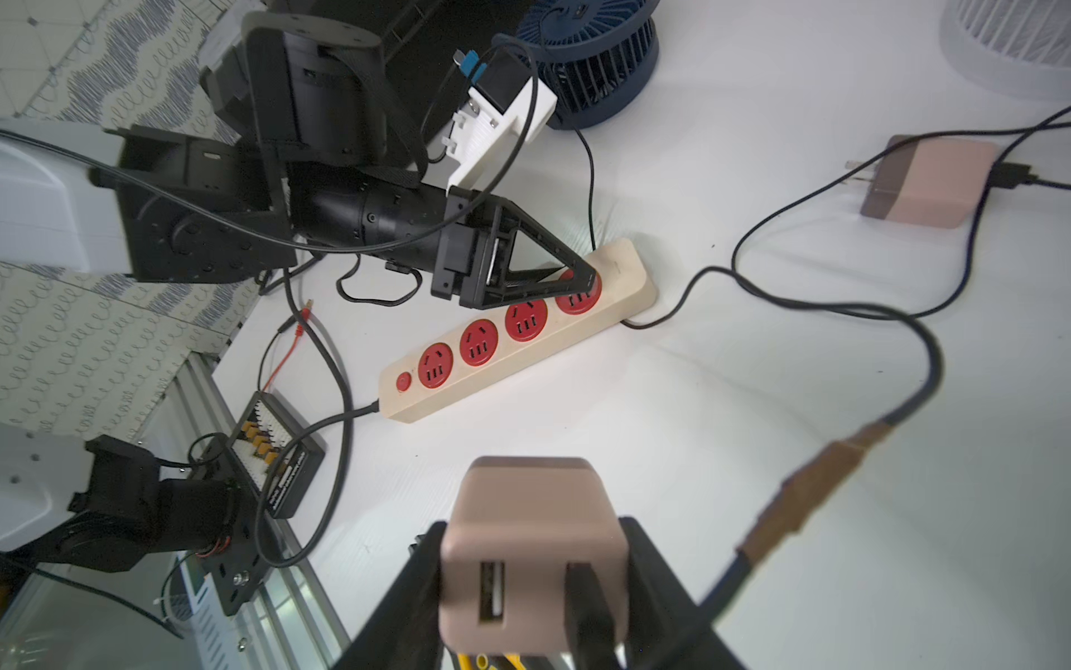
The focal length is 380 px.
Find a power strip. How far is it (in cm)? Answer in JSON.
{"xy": [519, 333], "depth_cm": 29.6}
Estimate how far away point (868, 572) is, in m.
0.190
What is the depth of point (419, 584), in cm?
7.1
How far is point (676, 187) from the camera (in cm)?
31.1
